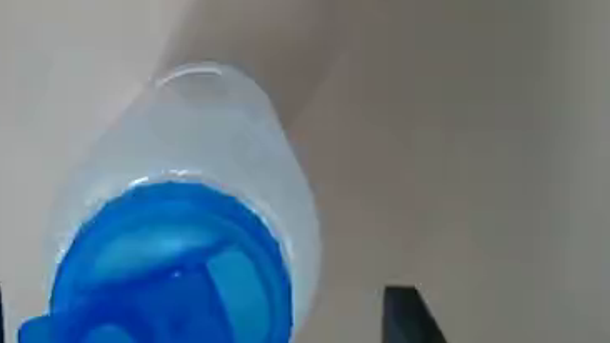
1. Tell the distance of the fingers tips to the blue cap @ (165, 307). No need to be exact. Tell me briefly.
Around 10 mm, I'd say.
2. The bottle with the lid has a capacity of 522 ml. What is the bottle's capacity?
522 ml
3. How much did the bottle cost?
I can't tell its price from the photo.
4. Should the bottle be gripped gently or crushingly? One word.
Gently
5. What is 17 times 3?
51
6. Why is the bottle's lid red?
It isn't red; it's blue.
